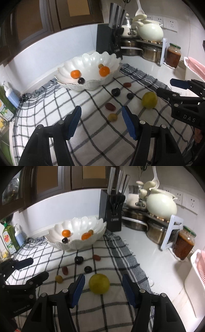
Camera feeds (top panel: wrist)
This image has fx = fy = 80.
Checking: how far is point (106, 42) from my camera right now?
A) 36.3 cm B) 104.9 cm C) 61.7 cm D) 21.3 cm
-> A
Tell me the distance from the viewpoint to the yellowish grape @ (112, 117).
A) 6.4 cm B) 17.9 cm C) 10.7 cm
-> B
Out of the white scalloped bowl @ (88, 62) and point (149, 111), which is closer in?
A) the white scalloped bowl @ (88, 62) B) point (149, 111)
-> B
